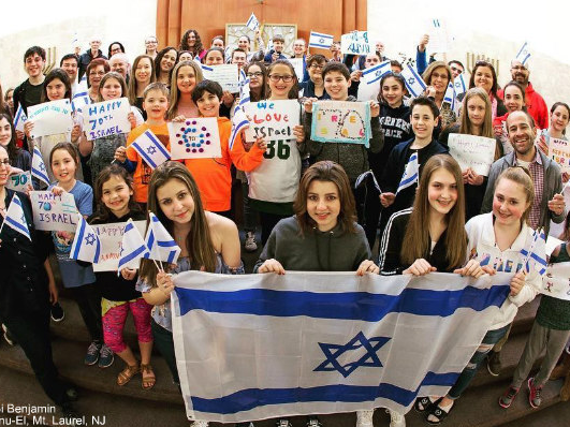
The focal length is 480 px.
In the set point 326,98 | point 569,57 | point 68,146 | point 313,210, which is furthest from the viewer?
point 569,57

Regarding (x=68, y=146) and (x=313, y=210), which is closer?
(x=313, y=210)

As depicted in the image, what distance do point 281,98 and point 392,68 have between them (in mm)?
2225

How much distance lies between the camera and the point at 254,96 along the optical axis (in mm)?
4480

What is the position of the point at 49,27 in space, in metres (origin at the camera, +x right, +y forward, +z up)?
(-4.56, 9.15, 3.61)

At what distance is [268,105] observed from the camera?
136 inches

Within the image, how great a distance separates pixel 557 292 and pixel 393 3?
8596mm

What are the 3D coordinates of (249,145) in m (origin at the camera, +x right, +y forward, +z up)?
(-0.26, 3.50, 0.50)

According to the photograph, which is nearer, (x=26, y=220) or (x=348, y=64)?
(x=26, y=220)

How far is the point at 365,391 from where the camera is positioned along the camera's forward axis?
112 inches

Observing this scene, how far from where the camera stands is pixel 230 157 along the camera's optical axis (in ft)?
11.6

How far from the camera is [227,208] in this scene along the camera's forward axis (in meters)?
3.59

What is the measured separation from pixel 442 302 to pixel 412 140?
1.35 metres

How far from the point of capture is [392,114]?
3.84 m

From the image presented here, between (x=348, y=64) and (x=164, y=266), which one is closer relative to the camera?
(x=164, y=266)

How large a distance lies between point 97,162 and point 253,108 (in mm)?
1322

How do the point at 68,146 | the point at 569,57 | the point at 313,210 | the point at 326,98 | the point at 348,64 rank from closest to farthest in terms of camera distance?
1. the point at 313,210
2. the point at 68,146
3. the point at 326,98
4. the point at 348,64
5. the point at 569,57

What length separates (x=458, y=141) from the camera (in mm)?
3411

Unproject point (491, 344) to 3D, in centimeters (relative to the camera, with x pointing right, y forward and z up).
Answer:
(125, 291, -80)

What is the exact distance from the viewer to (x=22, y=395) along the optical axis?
3533mm

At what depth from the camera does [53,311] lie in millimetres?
3785

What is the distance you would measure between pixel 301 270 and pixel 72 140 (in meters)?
2.43

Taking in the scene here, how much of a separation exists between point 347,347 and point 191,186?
1.24 metres
